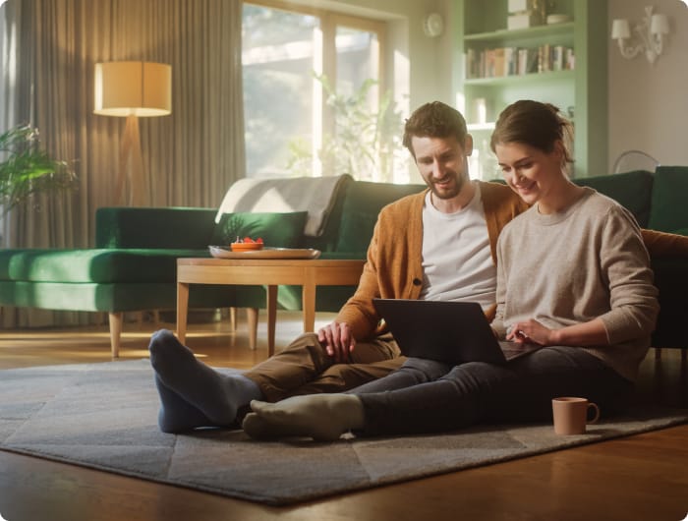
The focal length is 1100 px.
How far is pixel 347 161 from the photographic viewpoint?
8094 millimetres

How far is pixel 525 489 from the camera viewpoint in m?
1.78

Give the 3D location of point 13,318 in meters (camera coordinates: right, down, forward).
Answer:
(-1.83, 0.32, 6.09)

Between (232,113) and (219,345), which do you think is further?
(232,113)

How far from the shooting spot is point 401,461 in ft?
6.45

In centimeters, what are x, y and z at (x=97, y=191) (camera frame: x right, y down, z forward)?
(-146, -41, 651)

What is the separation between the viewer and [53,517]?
5.26 feet

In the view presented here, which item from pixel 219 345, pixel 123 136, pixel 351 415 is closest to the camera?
pixel 351 415

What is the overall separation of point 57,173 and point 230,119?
145cm

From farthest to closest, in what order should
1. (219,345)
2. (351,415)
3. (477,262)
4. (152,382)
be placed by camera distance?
1. (219,345)
2. (152,382)
3. (477,262)
4. (351,415)

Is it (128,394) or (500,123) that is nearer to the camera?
(500,123)

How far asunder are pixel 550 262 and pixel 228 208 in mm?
3313

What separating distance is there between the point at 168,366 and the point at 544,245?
90 centimetres

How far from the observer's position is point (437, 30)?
8438 mm

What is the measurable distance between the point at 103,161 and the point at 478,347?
181 inches

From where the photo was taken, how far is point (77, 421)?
259 cm

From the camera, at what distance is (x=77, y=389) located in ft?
10.5

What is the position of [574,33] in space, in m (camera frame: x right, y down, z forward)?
(1.56, -1.54, 7.45)

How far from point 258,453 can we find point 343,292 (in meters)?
2.33

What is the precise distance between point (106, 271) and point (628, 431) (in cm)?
267

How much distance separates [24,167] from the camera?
5523 mm

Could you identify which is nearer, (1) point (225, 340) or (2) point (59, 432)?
(2) point (59, 432)

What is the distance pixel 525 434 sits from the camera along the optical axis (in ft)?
7.48
